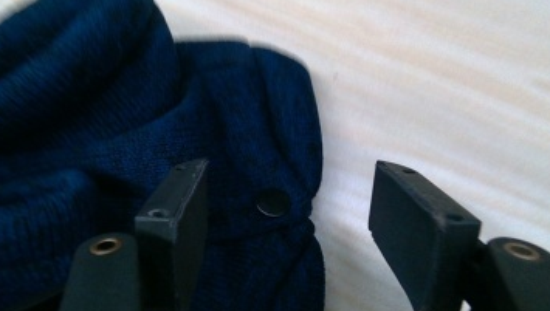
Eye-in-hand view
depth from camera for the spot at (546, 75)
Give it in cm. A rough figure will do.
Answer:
The camera is 16 cm from the spot at (546, 75).
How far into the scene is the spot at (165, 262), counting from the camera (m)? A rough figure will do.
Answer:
Approximately 0.07 m.
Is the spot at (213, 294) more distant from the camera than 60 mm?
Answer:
yes
